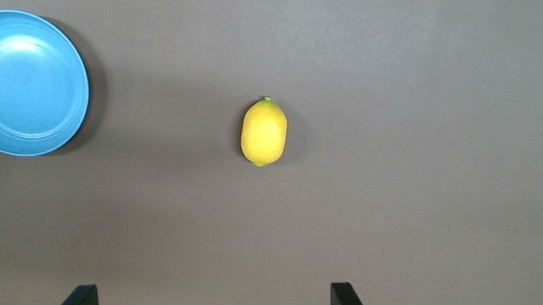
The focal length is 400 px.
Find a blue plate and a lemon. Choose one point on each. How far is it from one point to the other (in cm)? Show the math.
Blue plate: pixel (16, 78), depth: about 55.1 cm
Lemon: pixel (265, 120), depth: about 50.6 cm
Difference across the image: about 35.3 cm
Depth difference = 55.1 - 50.6 = 4.5 cm
Total distance = sqrt(difference across the image^2 + depth difference^2) = sqrt(35.3^2 + 4.5^2) = 35.6 cm
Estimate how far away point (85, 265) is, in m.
0.627
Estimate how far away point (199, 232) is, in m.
0.606
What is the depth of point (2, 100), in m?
0.557
